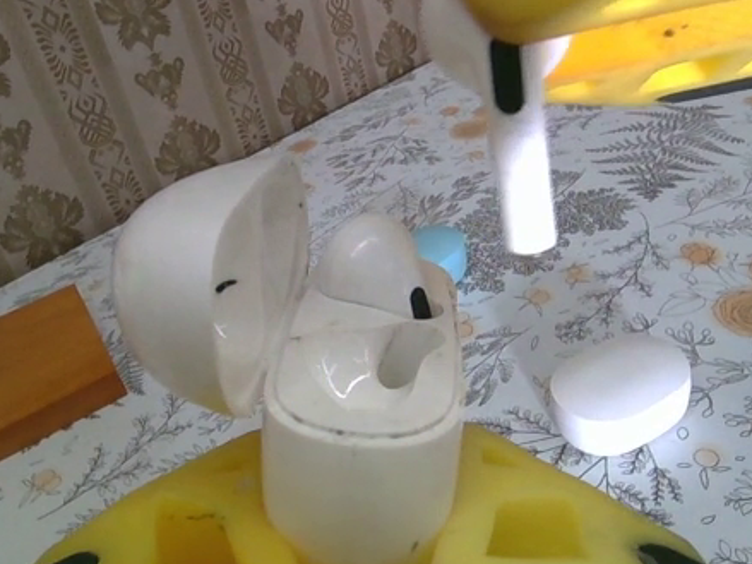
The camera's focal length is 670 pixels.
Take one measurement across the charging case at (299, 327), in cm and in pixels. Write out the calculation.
Physical size ≈ 4.5 cm
Edges: (186, 179), (447, 519)
Size in pixels = √((447 - 186)² + (519 - 179)²) = 429 px
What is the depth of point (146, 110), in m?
0.58
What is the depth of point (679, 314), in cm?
33.0
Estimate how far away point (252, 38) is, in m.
0.63
